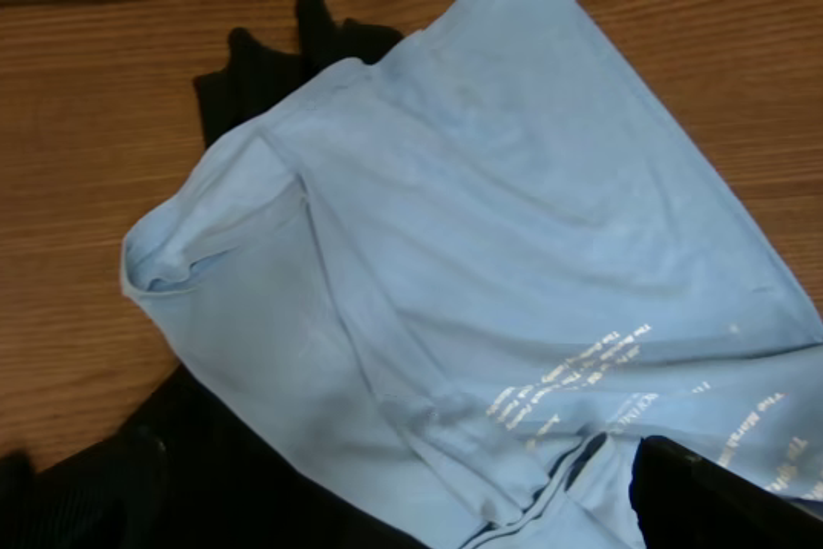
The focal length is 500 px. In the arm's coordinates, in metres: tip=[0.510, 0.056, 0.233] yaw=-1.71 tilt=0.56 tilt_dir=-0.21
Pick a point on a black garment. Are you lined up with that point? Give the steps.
Black garment: at (265, 74)
Spot straight below the gripper: (381, 364)
Offset right in the picture ≈ -0.082 m
Offset up in the picture ≈ 0.196 m
Picture right, in the arm's axes = (cos(yaw), sin(yaw)) = (cos(-1.71), sin(-1.71)) = (-0.139, -0.990)
Picture up, in the arm's axes = (-sin(yaw), cos(yaw)) = (0.990, -0.139)
Move = offset right · picture right + offset up · picture up = -0.082 · (-0.139, -0.990) + 0.196 · (0.990, -0.139) = (0.205, 0.054) m
Target = tip + move = (0.510, 0.056) + (0.205, 0.054) = (0.715, 0.110) m
Distance to move = √(0.205² + 0.054²) = 0.212 m
Lined up (within 0.02 m)? 0.212 ≥ 0.02, so no
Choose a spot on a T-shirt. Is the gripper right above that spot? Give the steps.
T-shirt: at (455, 270)
Spot straight below the gripper: (381, 364)
Offset right in the picture ≈ 0.050 m
Offset up in the picture ≈ 0.064 m
Picture right, in the arm's axes = (cos(yaw), sin(yaw)) = (cos(-1.71), sin(-1.71)) = (-0.139, -0.990)
Picture up, in the arm's axes = (-sin(yaw), cos(yaw)) = (0.990, -0.139)
Move = offset right · picture right + offset up · picture up = 0.050 · (-0.139, -0.990) + 0.064 · (0.990, -0.139) = (0.056, -0.058) m
Target = tip + move = (0.510, 0.056) + (0.056, -0.058) = (0.566, -0.002) m
Distance to move = √(0.056² + (-0.058)²) = 0.081 m
Lined up (within 0.02 m)? 0.081 ≥ 0.02, so no
